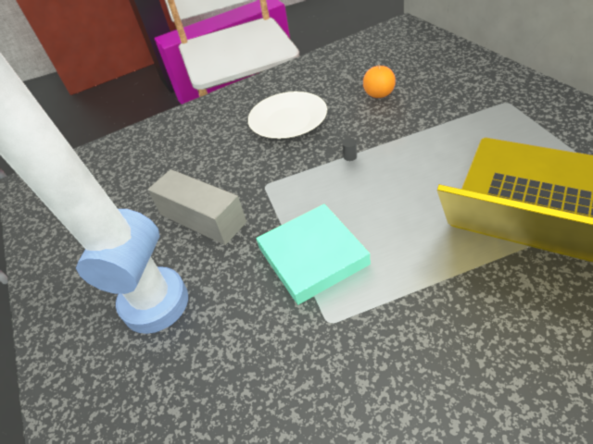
<question>Tell me the distance from the camera to the cylinder at <349, 149>. I need it in inches. Number only.</question>
<answer>34</answer>
<question>Distance of the box at <313, 252> from camera < 50 inches?</question>
<answer>Yes</answer>
<question>Measure the box at <313, 252> to the plate at <287, 115>, straight line. I need it in inches. Number only.</question>
<answer>17</answer>
<question>Out of the block at <198, 205> and the plate at <287, 115>, which one is the farther away?</question>
<answer>plate</answer>
<question>In this photo, does point <397, 153> lie less than 20 inches from the point the shot was taken from?</question>
<answer>No</answer>
<question>Give an estimate of the distance between the cylinder at <349, 149> and the block at <198, 205>. I need it in inches. Number only.</question>
<answer>12</answer>
